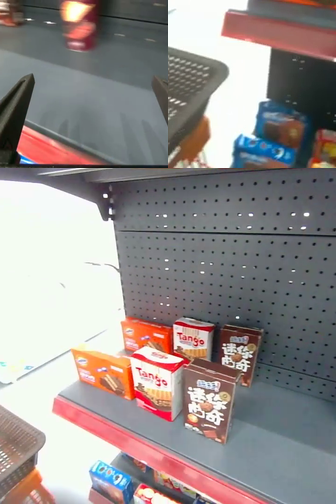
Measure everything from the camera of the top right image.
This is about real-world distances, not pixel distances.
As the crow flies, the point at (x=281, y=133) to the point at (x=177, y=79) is 218 mm.
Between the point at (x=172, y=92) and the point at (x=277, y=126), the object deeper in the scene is the point at (x=277, y=126).
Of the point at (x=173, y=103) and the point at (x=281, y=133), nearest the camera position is the point at (x=173, y=103).
